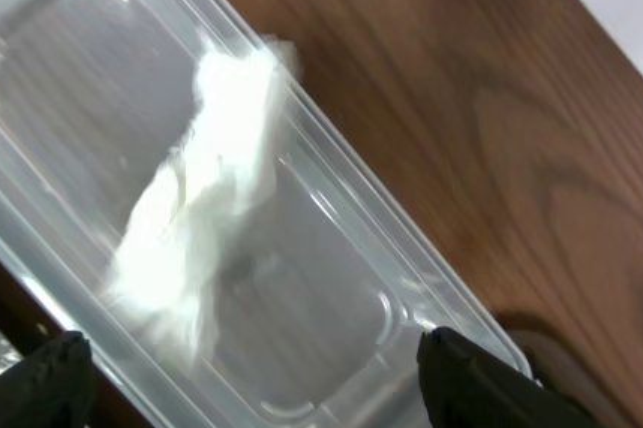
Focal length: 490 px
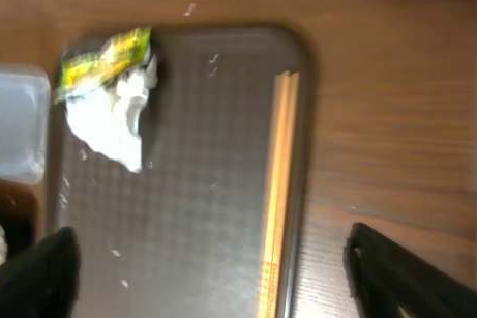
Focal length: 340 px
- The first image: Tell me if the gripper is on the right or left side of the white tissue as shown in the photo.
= right
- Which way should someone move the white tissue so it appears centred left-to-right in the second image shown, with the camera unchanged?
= right
